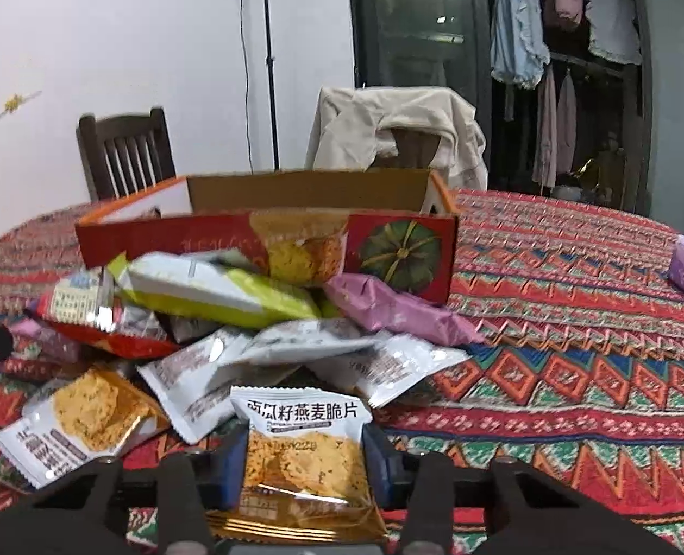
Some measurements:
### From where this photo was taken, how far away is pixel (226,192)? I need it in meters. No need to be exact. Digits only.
0.52

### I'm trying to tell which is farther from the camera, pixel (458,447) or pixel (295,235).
pixel (295,235)

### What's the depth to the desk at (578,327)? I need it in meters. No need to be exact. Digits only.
0.27

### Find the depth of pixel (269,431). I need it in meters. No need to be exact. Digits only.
0.13

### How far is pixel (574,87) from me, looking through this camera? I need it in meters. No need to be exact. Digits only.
2.71

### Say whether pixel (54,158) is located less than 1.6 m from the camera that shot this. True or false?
true

